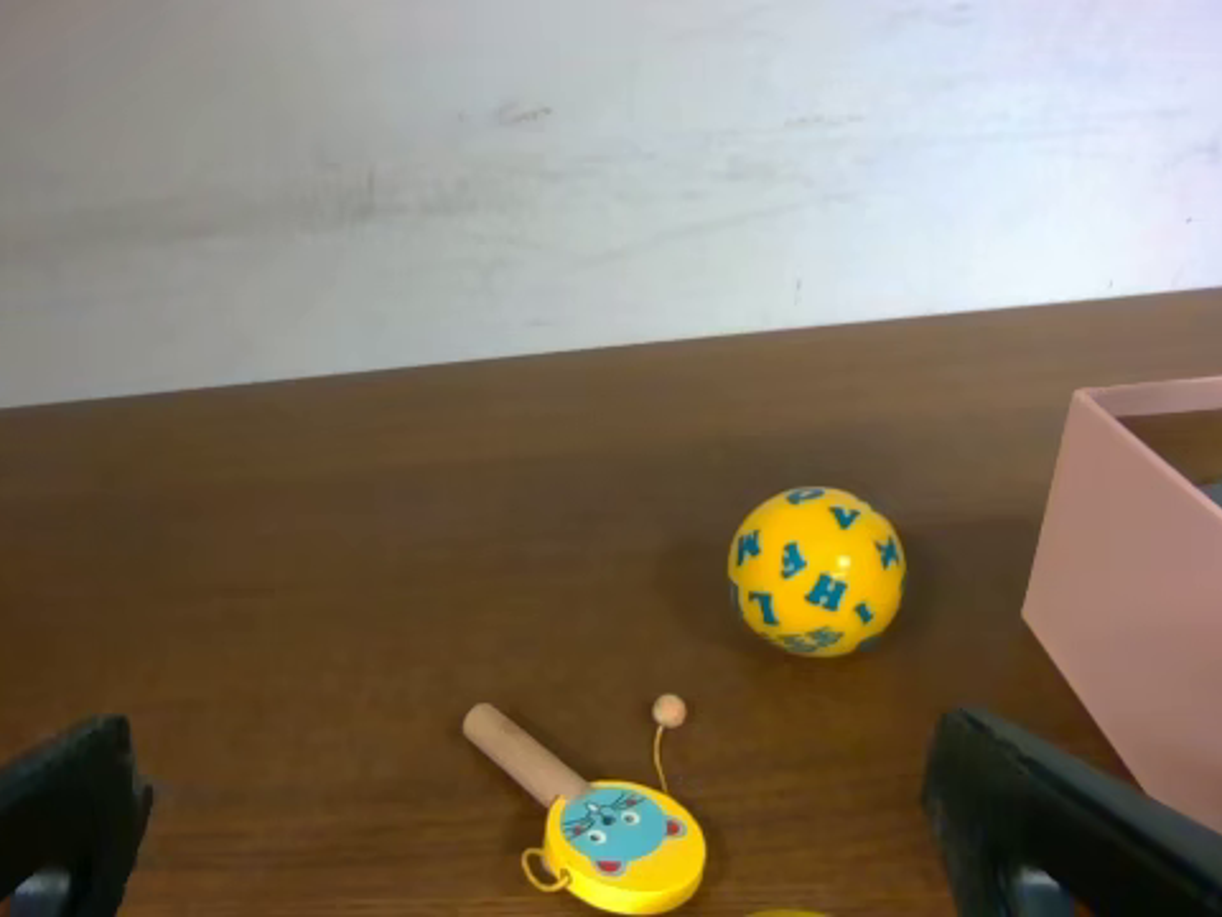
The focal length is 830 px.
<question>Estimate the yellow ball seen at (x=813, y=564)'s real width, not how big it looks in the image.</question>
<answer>about 6.7 centimeters</answer>
